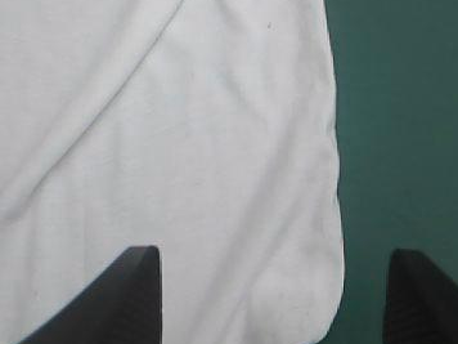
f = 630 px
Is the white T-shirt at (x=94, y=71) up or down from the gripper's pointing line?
down
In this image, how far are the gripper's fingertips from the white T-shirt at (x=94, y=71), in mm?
278 mm
